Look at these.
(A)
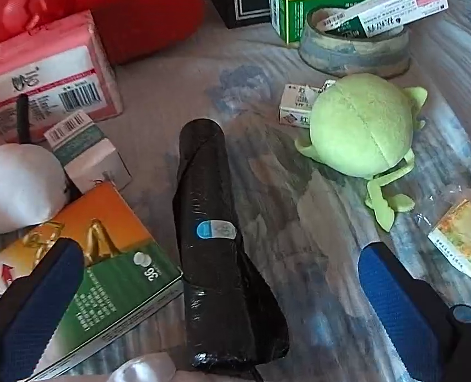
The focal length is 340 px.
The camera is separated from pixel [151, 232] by 20.7 cm.
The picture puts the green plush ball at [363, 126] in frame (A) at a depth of 18.2 cm.
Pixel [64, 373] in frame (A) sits 15.5 cm from the camera.
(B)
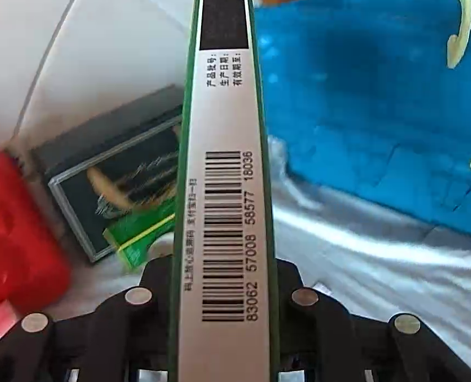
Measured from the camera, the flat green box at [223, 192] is 7.3 cm away.
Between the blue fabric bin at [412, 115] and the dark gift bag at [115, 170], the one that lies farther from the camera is the dark gift bag.
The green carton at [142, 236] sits 46.7 cm from the camera.
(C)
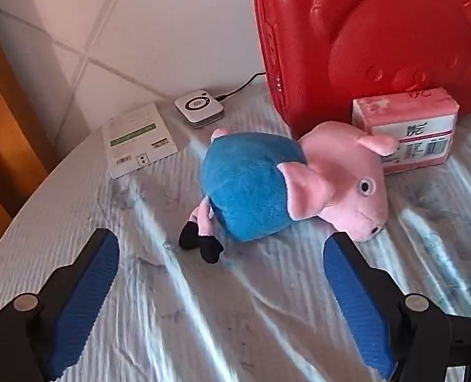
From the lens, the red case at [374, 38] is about 28.9 cm away.
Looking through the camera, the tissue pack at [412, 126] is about 30.8 cm away.
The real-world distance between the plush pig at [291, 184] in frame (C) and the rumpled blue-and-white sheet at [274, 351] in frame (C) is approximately 14.0 cm.
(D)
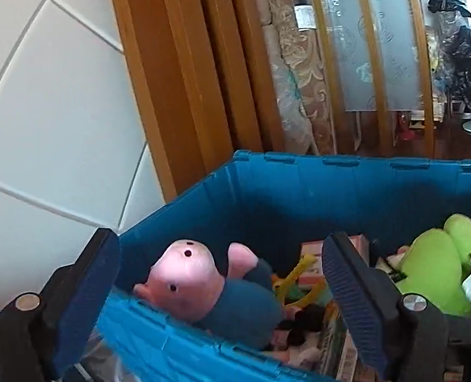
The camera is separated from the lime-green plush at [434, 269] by 24.8 cm.
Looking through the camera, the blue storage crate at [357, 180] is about 53.6 cm away.
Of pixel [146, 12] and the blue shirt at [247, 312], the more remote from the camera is pixel [146, 12].
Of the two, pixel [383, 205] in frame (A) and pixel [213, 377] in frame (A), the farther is pixel [383, 205] in frame (A).
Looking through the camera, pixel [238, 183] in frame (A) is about 22.5 cm away.
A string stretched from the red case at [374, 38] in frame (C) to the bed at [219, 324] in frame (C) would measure 30.5 cm.
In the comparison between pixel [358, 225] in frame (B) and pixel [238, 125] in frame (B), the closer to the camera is pixel [238, 125] in frame (B).
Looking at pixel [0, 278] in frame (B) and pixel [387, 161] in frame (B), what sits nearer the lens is pixel [0, 278] in frame (B).
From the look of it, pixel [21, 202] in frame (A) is 17.3 cm from the camera.
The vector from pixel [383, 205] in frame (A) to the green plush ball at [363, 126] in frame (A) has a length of 5.2 cm.
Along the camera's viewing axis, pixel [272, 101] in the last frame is 108.2 cm out.
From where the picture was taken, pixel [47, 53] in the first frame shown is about 19.5 cm away.
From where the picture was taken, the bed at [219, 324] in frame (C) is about 28.5 cm away.
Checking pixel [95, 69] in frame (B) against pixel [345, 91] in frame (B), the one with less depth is pixel [345, 91] in frame (B).
